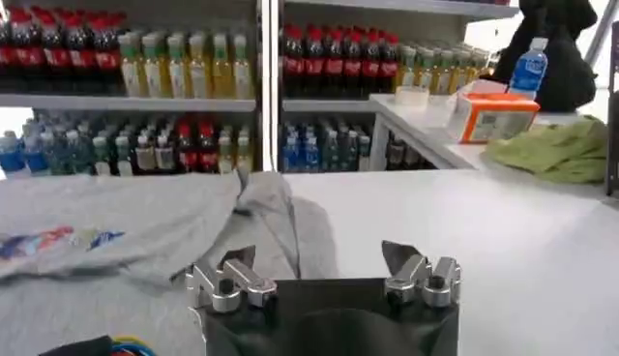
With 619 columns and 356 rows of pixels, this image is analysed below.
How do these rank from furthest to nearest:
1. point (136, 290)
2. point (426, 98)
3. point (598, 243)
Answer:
1. point (426, 98)
2. point (598, 243)
3. point (136, 290)

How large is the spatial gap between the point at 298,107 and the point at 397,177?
72.7 centimetres

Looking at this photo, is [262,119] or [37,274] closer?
[37,274]

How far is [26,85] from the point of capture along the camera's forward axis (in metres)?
1.021

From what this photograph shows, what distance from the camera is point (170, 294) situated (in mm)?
263

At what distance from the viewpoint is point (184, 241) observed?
0.322m

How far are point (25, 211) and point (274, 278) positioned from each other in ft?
0.979

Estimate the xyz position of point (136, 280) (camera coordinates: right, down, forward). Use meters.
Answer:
(-0.153, 0.083, 0.275)

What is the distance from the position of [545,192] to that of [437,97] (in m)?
0.670

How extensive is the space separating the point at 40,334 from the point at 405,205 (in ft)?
1.234

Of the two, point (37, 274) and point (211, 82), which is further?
point (211, 82)

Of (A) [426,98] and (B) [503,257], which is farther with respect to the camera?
(A) [426,98]

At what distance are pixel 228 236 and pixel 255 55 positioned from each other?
3.056 ft

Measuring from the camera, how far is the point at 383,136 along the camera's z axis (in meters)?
1.085

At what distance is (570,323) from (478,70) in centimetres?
121.4

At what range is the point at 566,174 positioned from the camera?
1.703 ft

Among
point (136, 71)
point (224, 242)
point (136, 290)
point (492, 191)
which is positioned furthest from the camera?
point (136, 71)

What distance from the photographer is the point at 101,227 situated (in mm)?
336

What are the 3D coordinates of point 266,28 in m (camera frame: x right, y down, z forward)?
(-0.137, -0.452, 0.928)

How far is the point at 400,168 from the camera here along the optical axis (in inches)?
52.99

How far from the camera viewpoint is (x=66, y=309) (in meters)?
0.245

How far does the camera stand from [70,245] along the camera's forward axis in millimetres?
309

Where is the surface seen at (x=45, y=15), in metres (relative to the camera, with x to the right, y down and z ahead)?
(-0.877, -0.550, 1.042)
